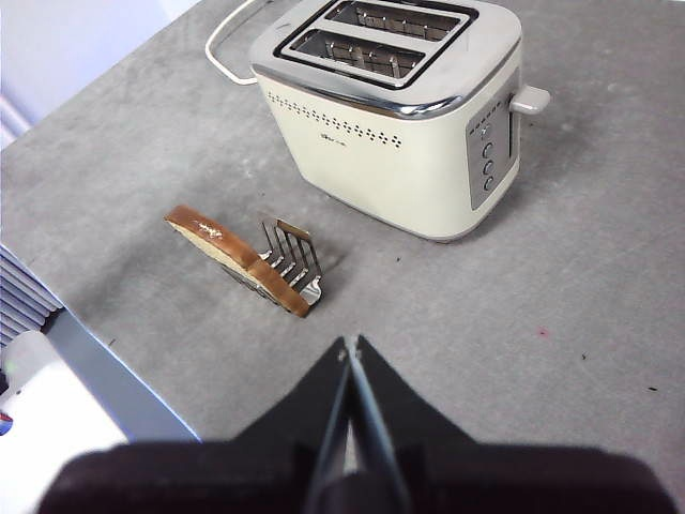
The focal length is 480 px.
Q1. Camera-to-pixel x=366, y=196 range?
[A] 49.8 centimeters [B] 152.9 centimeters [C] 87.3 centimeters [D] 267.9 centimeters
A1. A

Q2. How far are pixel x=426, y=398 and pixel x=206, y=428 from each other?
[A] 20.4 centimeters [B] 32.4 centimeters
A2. A

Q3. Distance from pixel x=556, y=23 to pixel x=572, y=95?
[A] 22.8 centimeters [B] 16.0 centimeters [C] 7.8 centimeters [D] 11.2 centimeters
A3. B

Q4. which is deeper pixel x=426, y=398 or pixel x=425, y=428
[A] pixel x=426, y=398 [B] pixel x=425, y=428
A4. A

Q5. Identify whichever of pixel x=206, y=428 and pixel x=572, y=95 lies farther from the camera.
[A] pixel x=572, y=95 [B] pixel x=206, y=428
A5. A

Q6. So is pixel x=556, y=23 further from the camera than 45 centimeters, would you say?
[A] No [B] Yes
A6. B

